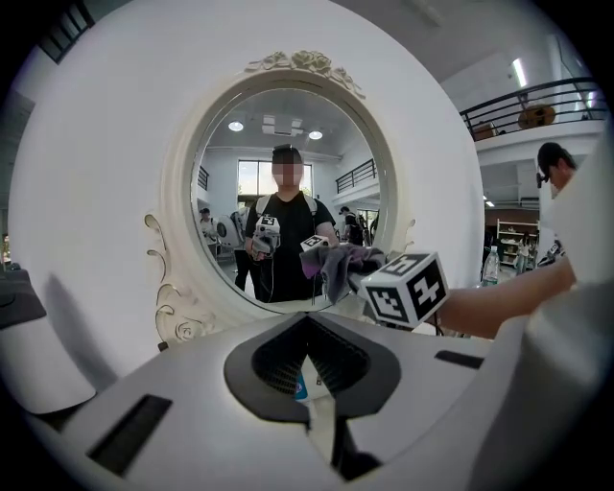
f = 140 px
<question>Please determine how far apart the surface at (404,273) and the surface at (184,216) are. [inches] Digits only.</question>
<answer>12.7</answer>
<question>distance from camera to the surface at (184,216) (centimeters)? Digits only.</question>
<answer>19.6</answer>
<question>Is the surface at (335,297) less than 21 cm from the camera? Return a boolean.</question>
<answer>false</answer>
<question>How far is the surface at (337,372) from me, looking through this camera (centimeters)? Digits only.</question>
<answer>7.1</answer>
